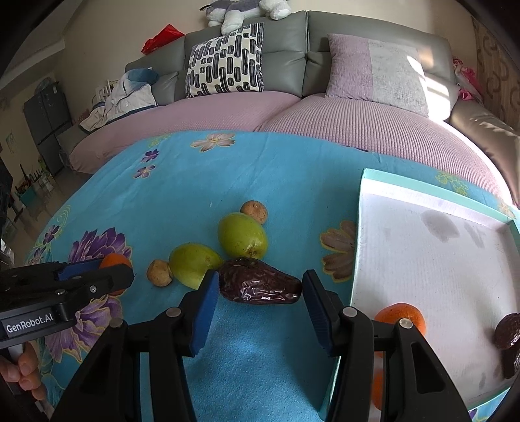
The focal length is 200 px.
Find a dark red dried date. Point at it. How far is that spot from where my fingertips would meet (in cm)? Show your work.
Where the fingertips would meet: pixel (260, 278), depth ≈ 12.9 cm
Dark red dried date: pixel (248, 280), depth ≈ 11.7 cm
Forward = object depth - fingertip depth = 11.7 - 12.9 = -1.2 cm
Right of the fingertips ≈ -0.8 cm
Down from the fingertips ≈ -0.2 cm
Distance = sqrt(forward^2 + right^2 + down^2) = sqrt((-1.2)^2 + (-0.8)^2 + (-0.2)^2) = 1.5 cm
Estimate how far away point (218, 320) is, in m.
0.132
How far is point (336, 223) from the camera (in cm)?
18.8
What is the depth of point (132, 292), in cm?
15.1
